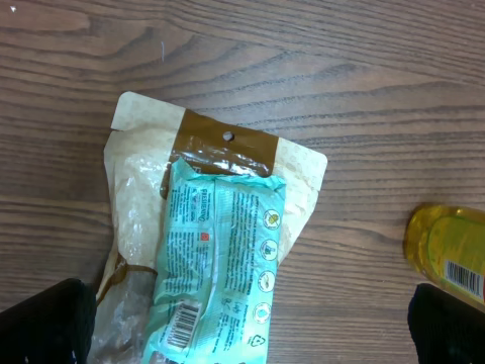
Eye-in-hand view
from the camera's view, the barcode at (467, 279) is, relative to the teal packet, on the right.
Relative to the teal packet, the bottle is on the right in the image.
Gripper direction (vertical, image) to get away from the teal packet: up.
Vertical direction in the photo, the teal packet to the bottle: up.
